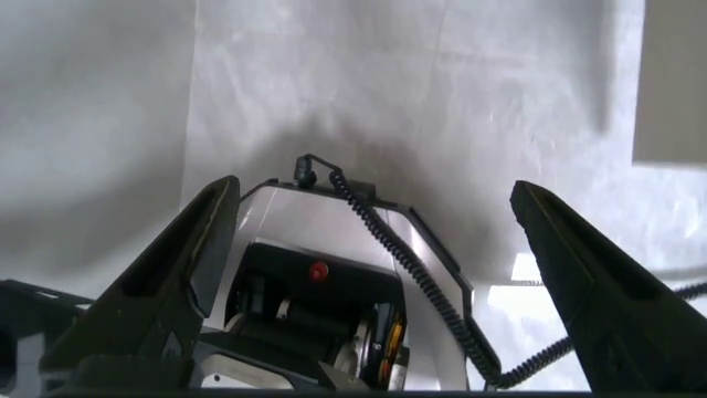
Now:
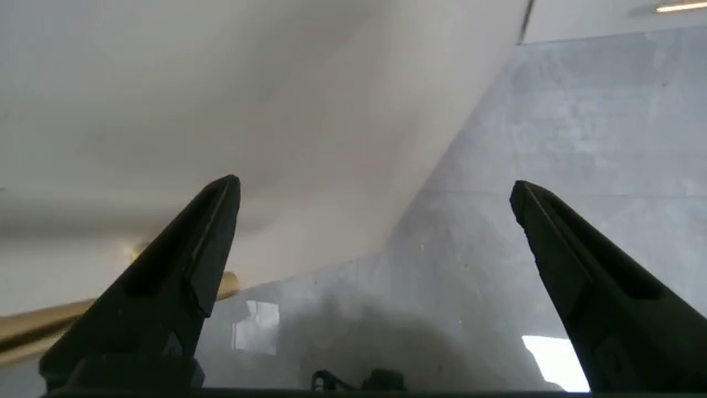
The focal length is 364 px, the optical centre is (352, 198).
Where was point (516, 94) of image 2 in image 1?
out of view
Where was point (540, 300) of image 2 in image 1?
[586, 142]
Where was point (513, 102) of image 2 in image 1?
out of view
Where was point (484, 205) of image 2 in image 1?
[552, 44]
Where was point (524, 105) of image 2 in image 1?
out of view
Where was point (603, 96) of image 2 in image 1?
out of view
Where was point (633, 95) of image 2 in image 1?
out of view
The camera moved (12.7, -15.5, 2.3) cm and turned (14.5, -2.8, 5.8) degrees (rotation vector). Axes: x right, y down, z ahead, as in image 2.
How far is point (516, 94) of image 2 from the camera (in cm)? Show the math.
Same point in image 1: out of view, so can't triangulate
Estimated depth ~ 63.6 cm
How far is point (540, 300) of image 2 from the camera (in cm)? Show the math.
Same point in image 1: (586, 142)
Lens distortion: small
With the camera's turn undone = (586, 142) rotated by (-14.5, 2.8, -5.8) degrees = (606, 209)
Parallax in y = 209 - 300 = -91 px
Pixels from centre = 209 - 198 = 11 px
Depth = (focal length * move down - pixels from centre * move ahead) / parallax = (364 * (-15.5) - 11 * 2.3) / (-91) = (-5642 - 25.3) / (-91) = -5667.3 / (-91) = 62.3 cm
